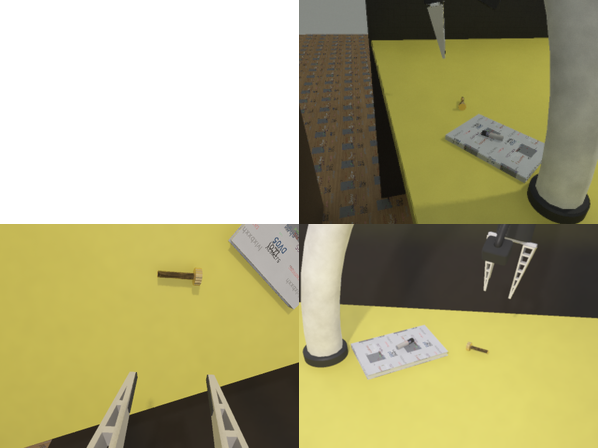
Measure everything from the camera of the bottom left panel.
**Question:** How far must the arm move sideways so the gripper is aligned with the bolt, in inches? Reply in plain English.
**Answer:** From here, 0.4 inches to the right.

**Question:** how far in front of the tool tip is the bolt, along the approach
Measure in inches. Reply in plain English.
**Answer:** Something like 4.7 inches.

